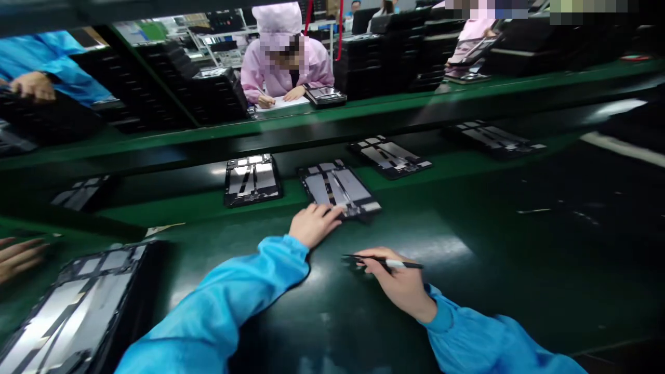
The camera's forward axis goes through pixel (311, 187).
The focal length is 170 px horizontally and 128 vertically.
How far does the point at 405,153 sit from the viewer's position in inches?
21.07

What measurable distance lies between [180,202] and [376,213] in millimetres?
554

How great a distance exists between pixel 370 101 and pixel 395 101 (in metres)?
0.125

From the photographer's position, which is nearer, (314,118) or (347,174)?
(347,174)

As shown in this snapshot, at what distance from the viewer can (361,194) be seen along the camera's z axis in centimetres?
40.9

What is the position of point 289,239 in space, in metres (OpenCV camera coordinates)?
(-0.042, 0.130, 0.314)

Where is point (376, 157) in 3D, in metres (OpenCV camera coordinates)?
(0.211, -0.134, 0.534)

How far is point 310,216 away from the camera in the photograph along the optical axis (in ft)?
1.109

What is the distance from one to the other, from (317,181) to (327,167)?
7.8cm

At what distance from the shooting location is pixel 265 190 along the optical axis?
459 millimetres

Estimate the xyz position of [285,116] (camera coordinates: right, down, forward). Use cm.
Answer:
(-12.6, -47.0, 82.2)

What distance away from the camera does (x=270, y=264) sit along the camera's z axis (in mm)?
258

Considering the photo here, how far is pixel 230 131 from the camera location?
2.623 feet

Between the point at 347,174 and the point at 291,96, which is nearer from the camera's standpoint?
the point at 347,174

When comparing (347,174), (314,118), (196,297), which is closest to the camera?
(196,297)

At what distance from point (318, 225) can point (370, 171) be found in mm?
276

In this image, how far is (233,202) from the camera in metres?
0.442

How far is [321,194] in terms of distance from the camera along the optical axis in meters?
0.423

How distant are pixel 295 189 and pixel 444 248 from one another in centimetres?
37.4

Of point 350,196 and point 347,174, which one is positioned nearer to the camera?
point 350,196

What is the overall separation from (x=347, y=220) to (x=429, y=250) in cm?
18.0

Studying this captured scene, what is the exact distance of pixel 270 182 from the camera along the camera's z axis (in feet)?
1.571

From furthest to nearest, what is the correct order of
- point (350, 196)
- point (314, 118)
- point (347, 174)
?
point (314, 118)
point (347, 174)
point (350, 196)
